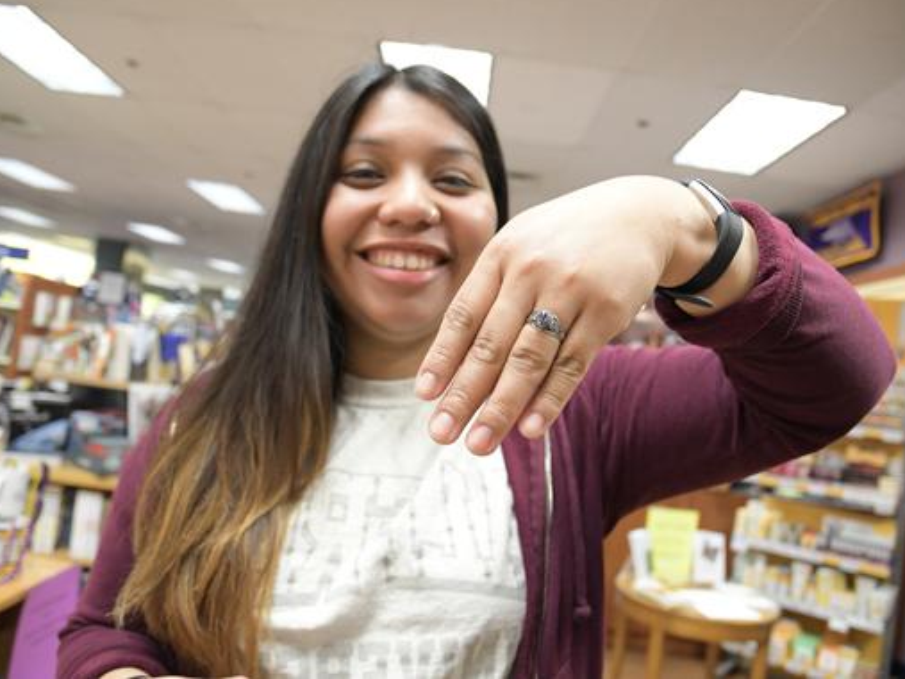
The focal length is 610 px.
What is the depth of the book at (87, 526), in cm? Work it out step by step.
Edges: (91, 491), (80, 562)
Real size ~ 28.0 cm
Size in the image = sqrt((91 - 80)**2 + (562 - 491)**2) = 72 px
Depth = focal length * real size / size in the image = 610 * 28.0 / 72 = 237.2 cm
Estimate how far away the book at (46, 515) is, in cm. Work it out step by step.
Edges: (55, 485), (41, 553)
Real size ~ 26.9 cm
Size in the image = sqrt((55 - 41)**2 + (553 - 485)**2) = 69 px
Depth = focal length * real size / size in the image = 610 * 26.9 / 69 = 237.8 cm
